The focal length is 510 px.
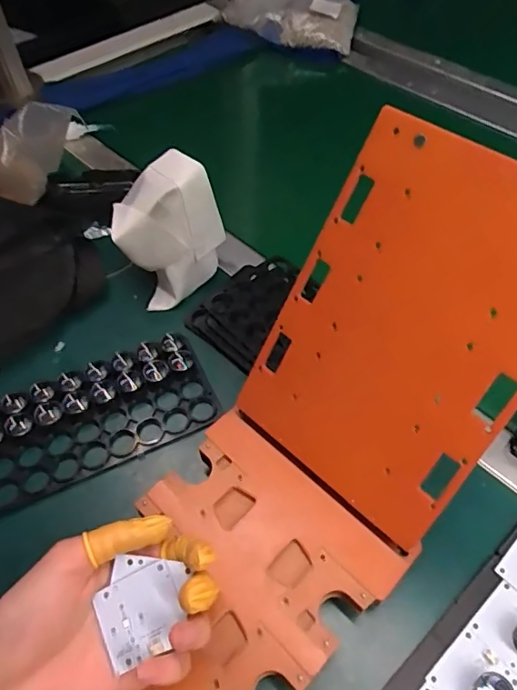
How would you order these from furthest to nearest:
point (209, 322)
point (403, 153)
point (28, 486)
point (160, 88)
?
1. point (160, 88)
2. point (209, 322)
3. point (28, 486)
4. point (403, 153)

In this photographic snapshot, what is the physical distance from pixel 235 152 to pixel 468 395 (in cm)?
85.9

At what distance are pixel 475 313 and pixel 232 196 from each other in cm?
91.2

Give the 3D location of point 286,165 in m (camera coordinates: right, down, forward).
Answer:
(0.059, -0.374, 1.059)

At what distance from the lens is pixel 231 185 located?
43.75 inches

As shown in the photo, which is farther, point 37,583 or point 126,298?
point 126,298

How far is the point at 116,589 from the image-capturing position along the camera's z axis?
29.7 centimetres

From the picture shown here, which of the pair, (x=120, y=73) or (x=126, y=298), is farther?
(x=120, y=73)

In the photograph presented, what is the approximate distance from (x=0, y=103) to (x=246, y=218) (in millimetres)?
590

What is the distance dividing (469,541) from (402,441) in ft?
0.396

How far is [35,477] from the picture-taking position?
0.416 meters

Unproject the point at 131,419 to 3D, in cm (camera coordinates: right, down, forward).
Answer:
(-10.8, 6.3, 44.0)

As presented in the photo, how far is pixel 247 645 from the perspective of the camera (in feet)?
1.039

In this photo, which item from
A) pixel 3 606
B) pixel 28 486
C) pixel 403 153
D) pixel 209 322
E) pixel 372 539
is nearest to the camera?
pixel 3 606

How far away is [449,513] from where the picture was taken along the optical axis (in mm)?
398

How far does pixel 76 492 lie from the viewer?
41.1cm

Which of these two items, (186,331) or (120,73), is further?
(120,73)

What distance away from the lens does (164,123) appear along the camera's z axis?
91.1 centimetres

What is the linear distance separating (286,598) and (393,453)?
0.381ft

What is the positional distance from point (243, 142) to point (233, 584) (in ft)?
2.885

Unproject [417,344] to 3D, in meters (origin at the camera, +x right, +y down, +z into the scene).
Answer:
(0.099, -0.001, 0.316)

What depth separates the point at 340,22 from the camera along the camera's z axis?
2.776 ft

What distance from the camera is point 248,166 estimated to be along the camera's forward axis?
1.069 m
